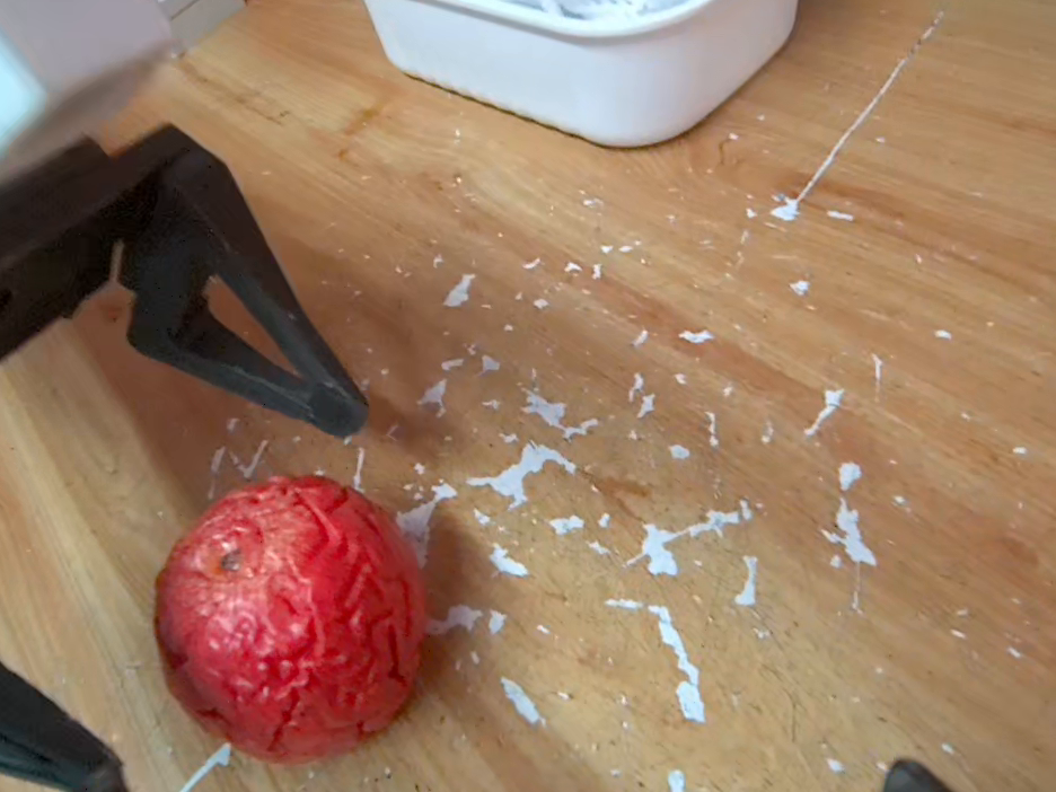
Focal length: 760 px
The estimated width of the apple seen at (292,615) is 0.063 m.
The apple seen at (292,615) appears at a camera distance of 0.172 m.
